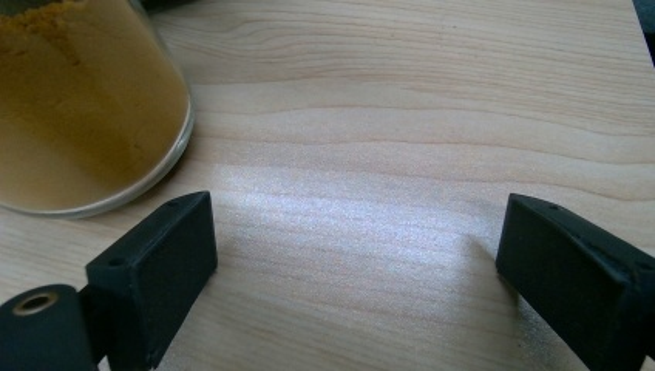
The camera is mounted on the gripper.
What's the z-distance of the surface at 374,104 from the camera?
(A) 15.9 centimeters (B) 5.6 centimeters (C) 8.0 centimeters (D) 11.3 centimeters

A

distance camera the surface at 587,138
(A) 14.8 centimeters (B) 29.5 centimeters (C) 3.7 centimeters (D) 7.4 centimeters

A

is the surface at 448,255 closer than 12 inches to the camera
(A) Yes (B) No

A

